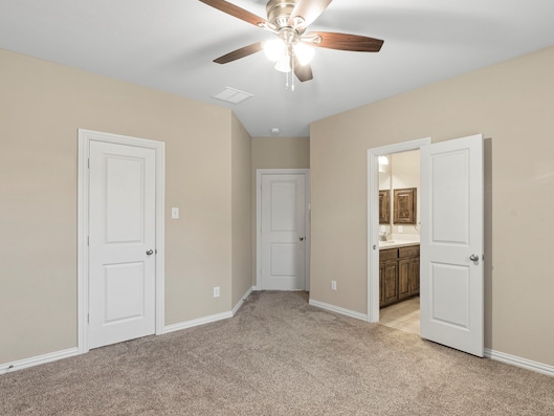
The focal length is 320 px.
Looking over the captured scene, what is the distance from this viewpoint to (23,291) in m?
2.75

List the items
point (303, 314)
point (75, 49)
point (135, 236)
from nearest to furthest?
point (75, 49)
point (135, 236)
point (303, 314)

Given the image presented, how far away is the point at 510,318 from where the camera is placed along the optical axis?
259 cm

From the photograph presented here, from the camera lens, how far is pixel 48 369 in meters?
2.71

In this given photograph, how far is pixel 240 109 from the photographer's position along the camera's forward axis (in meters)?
4.03

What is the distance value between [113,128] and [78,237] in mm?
1091

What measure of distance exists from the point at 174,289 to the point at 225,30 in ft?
8.58

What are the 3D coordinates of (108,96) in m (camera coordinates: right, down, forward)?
(-1.62, -1.07, 3.23)

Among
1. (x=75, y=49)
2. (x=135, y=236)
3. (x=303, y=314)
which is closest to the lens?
(x=75, y=49)

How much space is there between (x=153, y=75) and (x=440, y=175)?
2918 millimetres

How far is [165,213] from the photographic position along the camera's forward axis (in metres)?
3.54

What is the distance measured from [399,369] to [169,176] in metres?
2.93

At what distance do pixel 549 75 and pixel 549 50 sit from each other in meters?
0.20

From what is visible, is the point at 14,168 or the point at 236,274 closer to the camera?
the point at 14,168

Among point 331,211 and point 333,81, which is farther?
point 331,211

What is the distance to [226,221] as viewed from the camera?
400cm

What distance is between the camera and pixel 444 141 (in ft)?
9.77

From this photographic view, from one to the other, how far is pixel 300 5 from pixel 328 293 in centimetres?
342

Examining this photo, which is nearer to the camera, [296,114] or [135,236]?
[135,236]

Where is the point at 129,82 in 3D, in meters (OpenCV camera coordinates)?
(-1.47, -1.26, 3.33)

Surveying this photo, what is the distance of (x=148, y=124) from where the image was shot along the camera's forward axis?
11.4 feet

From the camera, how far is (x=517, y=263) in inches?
101

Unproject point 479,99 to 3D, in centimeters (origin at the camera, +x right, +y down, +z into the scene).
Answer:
(185, -99, 283)
